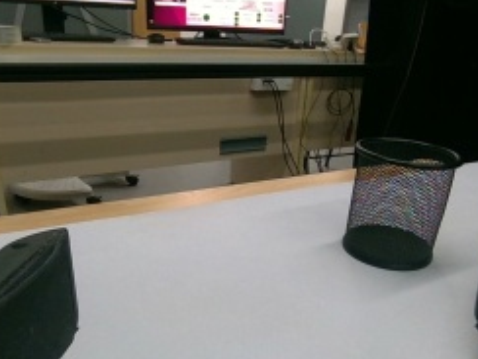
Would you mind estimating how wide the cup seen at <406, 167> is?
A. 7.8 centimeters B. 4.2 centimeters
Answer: A. 7.8 centimeters
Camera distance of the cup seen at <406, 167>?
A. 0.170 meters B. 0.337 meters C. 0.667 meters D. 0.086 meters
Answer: B. 0.337 meters
